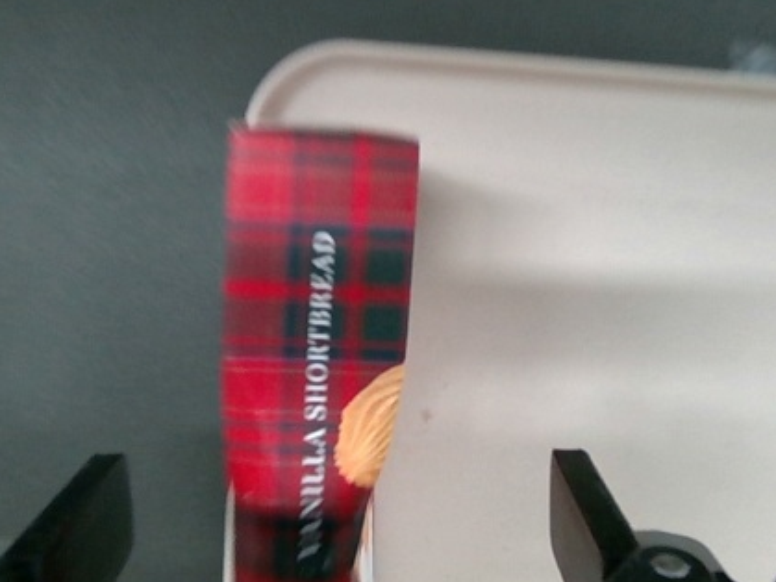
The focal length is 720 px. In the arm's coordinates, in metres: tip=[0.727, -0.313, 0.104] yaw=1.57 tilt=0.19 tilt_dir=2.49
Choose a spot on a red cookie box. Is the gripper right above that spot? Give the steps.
Red cookie box: pixel (315, 366)
Going straight down, the gripper lands at: (335, 456)
Gap right in the picture: about -0.004 m
Gap up in the picture: about 0.022 m
Picture right, in the arm's axes = (cos(yaw), sin(yaw)) = (cos(1.57), sin(1.57)) = (0.001, 1.000)
Picture up, in the arm's axes = (-sin(yaw), cos(yaw)) = (-1.000, 0.001)
Move = gap right * picture right + gap up * picture up = -0.004 * (0.001, 1.000) + 0.022 * (-1.000, 0.001) = (-0.022, -0.004) m
New position = tip + move = (0.727, -0.313) + (-0.022, -0.004) = (0.705, -0.317) m
Distance to move = sqrt((-0.022)^2 + (-0.004)^2) = 0.022 m
Lined up (within 0.02 m)? 0.022 >= 0.02, so no
